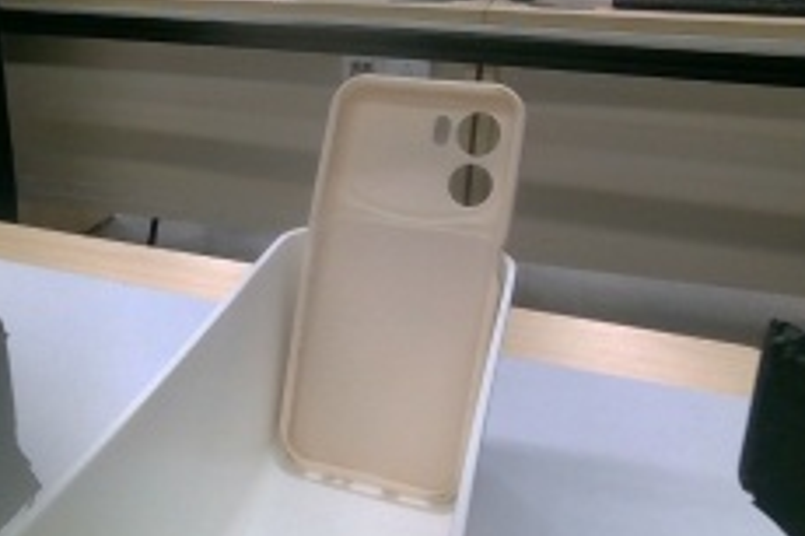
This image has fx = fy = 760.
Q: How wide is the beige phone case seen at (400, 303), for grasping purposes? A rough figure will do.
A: 8 centimeters
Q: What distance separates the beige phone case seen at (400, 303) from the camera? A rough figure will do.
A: 32 centimeters
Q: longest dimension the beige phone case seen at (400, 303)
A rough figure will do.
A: 17 centimeters
